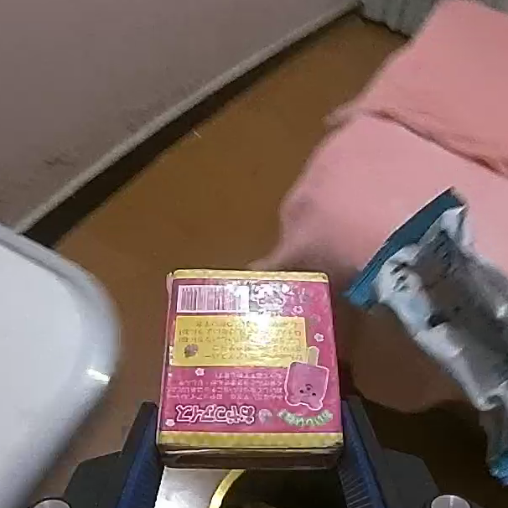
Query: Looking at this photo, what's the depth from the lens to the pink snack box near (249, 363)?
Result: 12.3 centimetres
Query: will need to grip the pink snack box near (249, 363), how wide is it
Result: 4.2 centimetres
